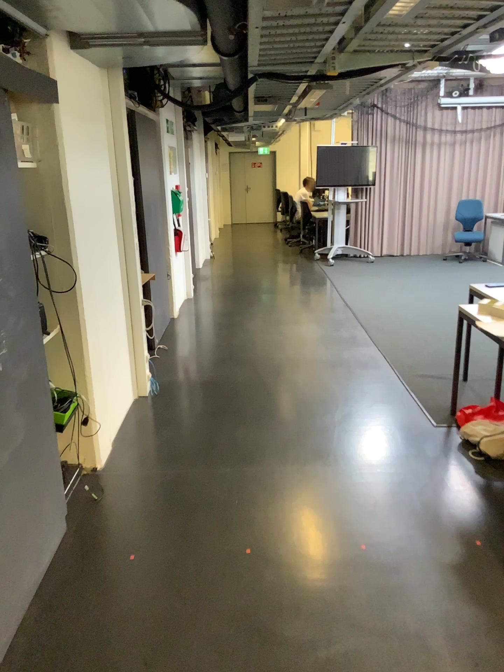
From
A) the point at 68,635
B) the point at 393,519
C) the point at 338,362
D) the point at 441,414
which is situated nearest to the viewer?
the point at 68,635

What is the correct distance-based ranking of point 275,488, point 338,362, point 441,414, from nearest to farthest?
point 275,488 < point 441,414 < point 338,362

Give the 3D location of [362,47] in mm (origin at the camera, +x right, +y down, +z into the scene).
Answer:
(528, -1334, 2645)

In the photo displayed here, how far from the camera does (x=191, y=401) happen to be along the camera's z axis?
3.97 meters

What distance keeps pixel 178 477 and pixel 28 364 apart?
115 centimetres

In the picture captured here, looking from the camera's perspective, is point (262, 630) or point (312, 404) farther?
point (312, 404)

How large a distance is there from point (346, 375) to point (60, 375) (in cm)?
231

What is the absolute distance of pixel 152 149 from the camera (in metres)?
4.82

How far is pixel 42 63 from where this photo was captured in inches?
96.6

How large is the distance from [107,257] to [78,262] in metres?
0.51

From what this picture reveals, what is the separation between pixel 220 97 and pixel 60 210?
1377 millimetres

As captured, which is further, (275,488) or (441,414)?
(441,414)

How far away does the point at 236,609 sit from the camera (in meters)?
2.09

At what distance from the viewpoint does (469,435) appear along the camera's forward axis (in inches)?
114

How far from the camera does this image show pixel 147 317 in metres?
4.29

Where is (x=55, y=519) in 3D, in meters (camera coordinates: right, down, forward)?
(-0.85, 0.83, 2.43)

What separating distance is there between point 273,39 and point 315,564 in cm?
227

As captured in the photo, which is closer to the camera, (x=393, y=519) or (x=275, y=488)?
(x=393, y=519)

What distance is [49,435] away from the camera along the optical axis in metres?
2.44

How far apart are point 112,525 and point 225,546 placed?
1.80ft

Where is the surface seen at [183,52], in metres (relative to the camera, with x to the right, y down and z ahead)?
(-0.33, -1.35, 2.73)

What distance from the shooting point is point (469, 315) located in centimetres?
320

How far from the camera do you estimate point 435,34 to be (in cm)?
257
